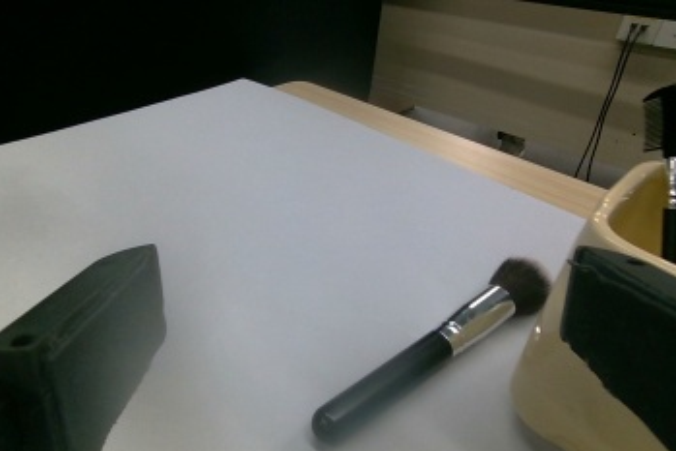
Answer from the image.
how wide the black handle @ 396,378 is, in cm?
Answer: about 1.6 centimeters
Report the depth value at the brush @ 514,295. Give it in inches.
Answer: about 9.3 inches
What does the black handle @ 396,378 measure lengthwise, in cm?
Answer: about 7.8 centimeters
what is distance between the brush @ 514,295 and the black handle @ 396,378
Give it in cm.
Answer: about 8.8 centimeters
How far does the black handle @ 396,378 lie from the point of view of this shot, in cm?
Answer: about 19.8 centimeters
